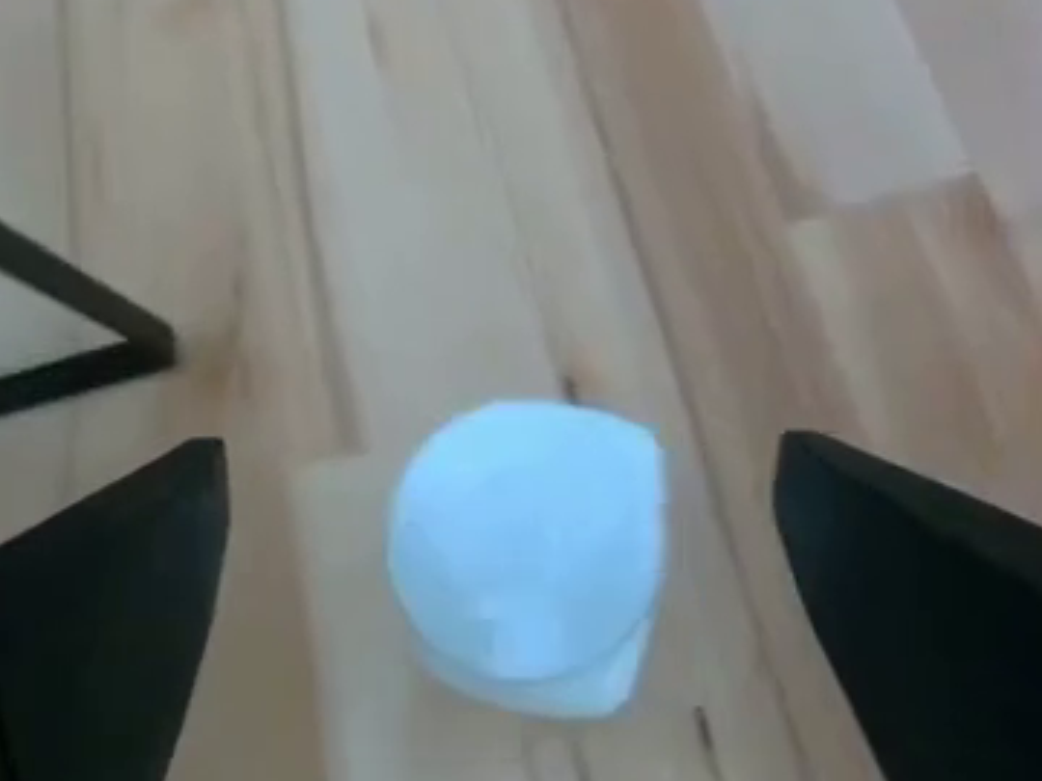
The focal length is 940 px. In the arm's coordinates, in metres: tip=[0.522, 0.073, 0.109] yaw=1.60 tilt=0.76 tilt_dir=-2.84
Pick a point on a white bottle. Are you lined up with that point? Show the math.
White bottle: pixel (528, 553)
Going straight down, the gripper lands at: (527, 511)
Error right in the image: about 0.000 m
Error up in the image: about -0.006 m
Image right, in the arm's axes = (cos(yaw), sin(yaw)) = (cos(1.60), sin(1.60)) = (-0.029, 1.000)
Image up, in the arm's axes = (-sin(yaw), cos(yaw)) = (-1.000, -0.029)
Move = error right * image right + error up * image up = 0.000 * (-0.029, 1.000) + (-0.006) * (-1.000, -0.029) = (0.006, 0.000) m
New position = tip + move = (0.522, 0.073) + (0.006, 0.000) = (0.528, 0.073) m
Length of the move = sqrt(0.006^2 + 0.000^2) = 0.006 m
Lined up (within 0.02 m)? 0.006 < 0.02, so yes
